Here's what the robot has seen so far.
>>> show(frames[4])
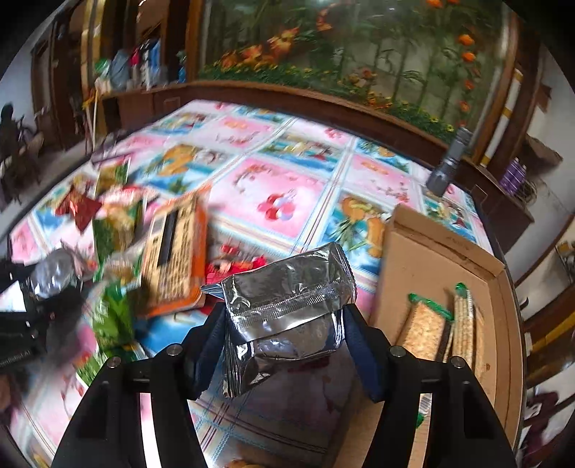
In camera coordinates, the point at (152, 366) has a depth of 6.0cm.
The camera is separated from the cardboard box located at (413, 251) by 23.0cm.
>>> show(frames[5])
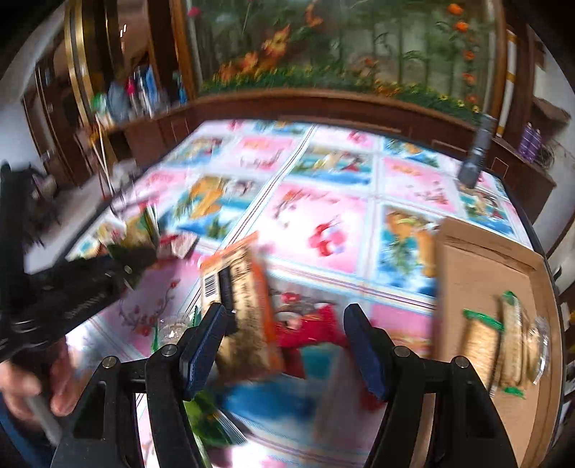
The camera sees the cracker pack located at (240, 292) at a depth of 16.0cm.
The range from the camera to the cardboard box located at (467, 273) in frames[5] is 18.5cm.
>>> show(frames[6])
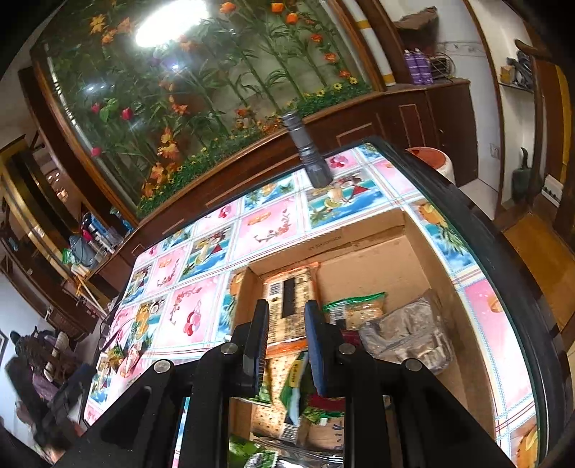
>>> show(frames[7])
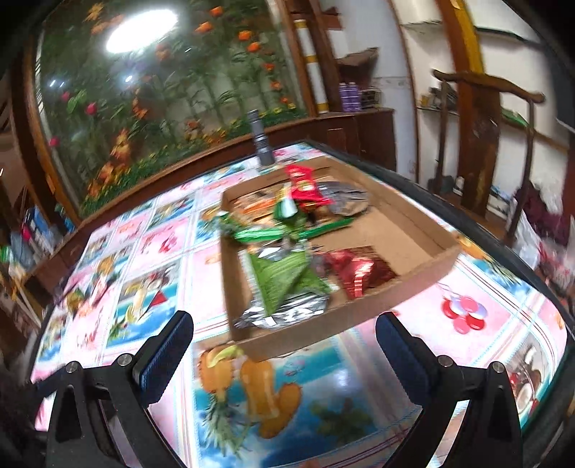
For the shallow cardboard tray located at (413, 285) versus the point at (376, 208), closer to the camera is the shallow cardboard tray located at (413, 285).
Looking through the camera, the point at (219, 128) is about 119.6cm away.
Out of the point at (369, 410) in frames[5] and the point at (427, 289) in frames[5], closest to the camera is the point at (369, 410) in frames[5].
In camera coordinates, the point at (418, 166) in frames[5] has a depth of 33.8cm.
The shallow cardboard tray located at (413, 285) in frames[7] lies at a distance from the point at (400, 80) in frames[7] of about 162.9cm.
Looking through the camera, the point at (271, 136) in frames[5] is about 42.0cm away.
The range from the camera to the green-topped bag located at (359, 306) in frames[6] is 18.4cm.
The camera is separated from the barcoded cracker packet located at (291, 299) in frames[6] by 21.3cm.
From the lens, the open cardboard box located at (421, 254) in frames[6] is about 19.4cm away.
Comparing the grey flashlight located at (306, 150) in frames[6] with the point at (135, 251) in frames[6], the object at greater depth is the point at (135, 251) in frames[6].
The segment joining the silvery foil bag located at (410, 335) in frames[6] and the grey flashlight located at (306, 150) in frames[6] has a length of 33.8cm.
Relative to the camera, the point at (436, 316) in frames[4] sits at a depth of 15.0cm.
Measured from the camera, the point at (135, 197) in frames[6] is 126.8cm away.
